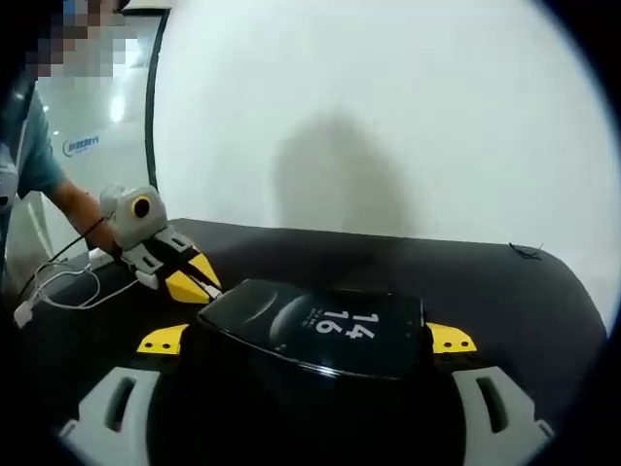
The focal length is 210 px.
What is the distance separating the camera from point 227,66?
1.155 feet

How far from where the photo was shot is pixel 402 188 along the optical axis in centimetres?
25.1

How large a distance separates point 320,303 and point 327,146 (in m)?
0.248

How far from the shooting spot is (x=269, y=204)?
40.6cm

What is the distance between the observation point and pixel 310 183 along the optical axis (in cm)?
33.5

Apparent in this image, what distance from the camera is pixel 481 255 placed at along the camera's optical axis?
16.5 cm

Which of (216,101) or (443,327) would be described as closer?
(443,327)

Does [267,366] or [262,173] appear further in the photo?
[262,173]

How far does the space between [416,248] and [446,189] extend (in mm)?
88

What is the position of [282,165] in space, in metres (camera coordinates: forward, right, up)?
(0.355, -0.050, 0.121)

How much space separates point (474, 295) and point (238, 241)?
0.343 meters

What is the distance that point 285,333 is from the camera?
9.7 cm

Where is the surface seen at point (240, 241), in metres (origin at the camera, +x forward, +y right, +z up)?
(0.345, -0.121, -0.015)

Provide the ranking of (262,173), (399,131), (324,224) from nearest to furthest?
(399,131), (324,224), (262,173)

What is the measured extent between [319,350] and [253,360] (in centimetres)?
3.4

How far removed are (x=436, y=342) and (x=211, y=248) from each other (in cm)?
34.4

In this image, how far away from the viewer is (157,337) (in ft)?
0.226

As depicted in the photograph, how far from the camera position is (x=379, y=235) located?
11.14 inches

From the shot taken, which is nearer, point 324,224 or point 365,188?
point 365,188

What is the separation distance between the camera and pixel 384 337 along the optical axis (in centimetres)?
8.4

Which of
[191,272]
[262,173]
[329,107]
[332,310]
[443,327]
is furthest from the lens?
[262,173]

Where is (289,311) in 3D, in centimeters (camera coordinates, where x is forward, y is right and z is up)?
(11.4, -1.2, -4.6)

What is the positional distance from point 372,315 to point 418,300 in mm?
30
